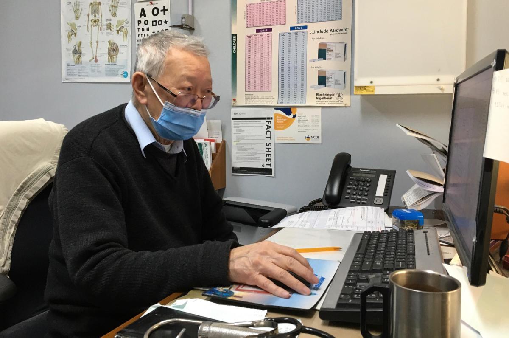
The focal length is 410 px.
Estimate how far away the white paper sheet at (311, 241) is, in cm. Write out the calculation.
Edge pixels: (265, 239), (348, 246)
Actual size ≈ 22.4 cm
Size in pixels = √((348 - 265)² + (246 - 239)²) = 83 px
Depth = focal length × actual size / size in pixels = 410 × 22.4 / 83 = 110.7 cm
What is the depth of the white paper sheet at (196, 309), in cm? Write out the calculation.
Edge pixels: (152, 306), (266, 314)
Actual size ≈ 18.5 cm
Size in pixels = √((266 - 152)² + (314 - 306)²) = 114 px
Depth = focal length × actual size / size in pixels = 410 × 18.5 / 114 = 66.5 cm
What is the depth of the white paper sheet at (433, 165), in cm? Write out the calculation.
Edge pixels: (426, 153), (443, 179)
Actual size ≈ 10.1 cm
Size in pixels = √((443 - 426)² + (179 - 153)²) = 31 px
Depth = focal length × actual size / size in pixels = 410 × 10.1 / 31 = 133.6 cm
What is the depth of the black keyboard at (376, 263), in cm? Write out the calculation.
Edge pixels: (395, 230), (349, 323)
Actual size ≈ 19.9 cm
Size in pixels = √((395 - 349)² + (323 - 230)²) = 104 px
Depth = focal length × actual size / size in pixels = 410 × 19.9 / 104 = 78.5 cm
